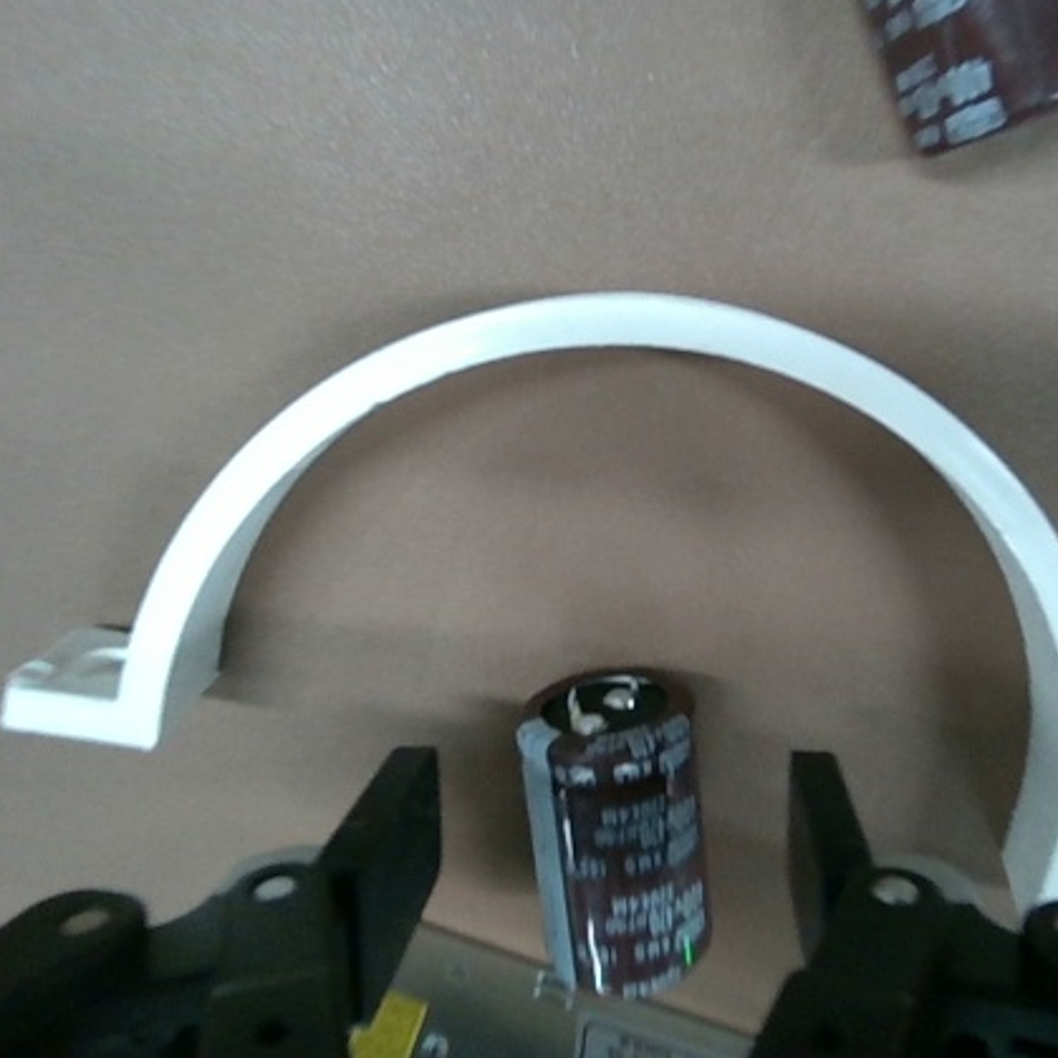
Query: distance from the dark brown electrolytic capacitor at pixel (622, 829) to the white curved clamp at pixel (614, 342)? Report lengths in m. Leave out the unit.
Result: 0.076
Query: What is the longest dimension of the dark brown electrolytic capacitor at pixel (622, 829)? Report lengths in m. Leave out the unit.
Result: 0.053
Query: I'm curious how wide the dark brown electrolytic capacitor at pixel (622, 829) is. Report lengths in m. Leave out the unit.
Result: 0.027
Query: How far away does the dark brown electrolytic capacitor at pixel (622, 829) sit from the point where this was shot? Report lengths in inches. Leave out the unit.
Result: 6.0
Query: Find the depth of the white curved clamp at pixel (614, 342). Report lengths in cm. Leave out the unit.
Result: 14.3
